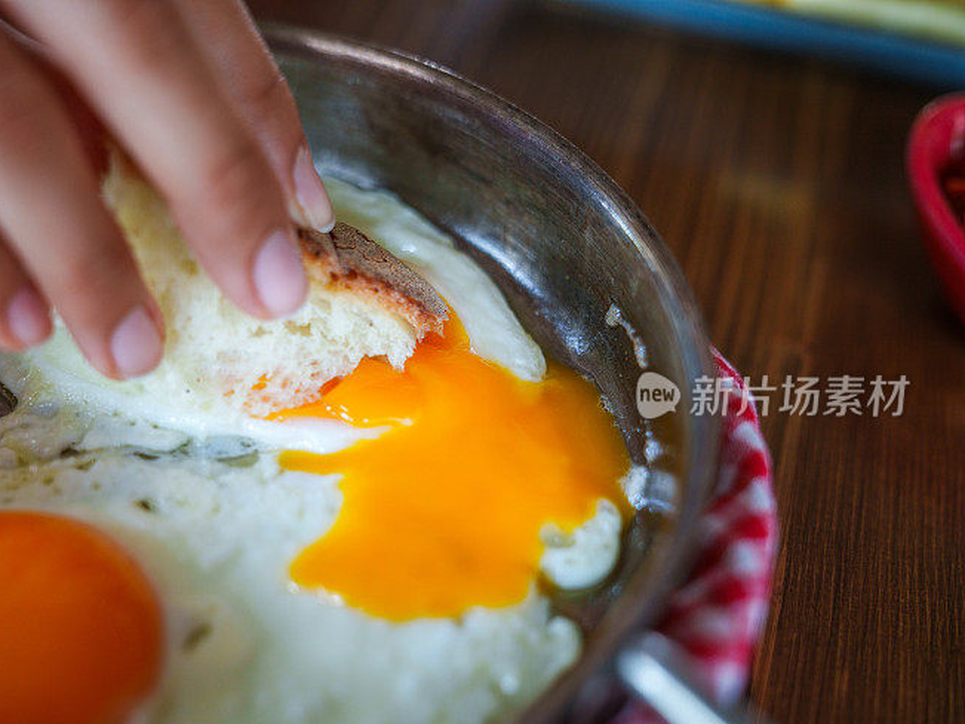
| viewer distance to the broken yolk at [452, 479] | 19.5 centimeters |
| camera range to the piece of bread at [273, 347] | 20.1 centimeters |
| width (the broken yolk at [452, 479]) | 5.1 centimeters |
